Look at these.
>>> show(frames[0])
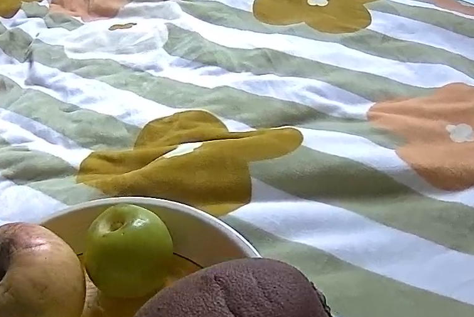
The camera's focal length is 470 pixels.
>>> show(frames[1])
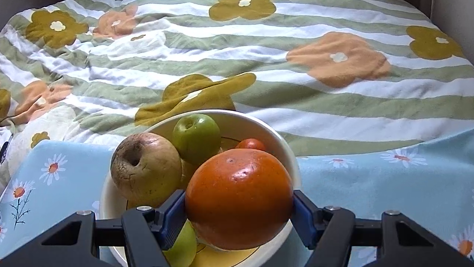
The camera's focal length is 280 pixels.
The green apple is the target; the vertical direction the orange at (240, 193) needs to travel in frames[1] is up.
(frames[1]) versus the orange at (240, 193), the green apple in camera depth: farther
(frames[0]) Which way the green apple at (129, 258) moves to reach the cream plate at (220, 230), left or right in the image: right.
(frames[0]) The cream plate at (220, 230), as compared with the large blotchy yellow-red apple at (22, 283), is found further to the right in the image.
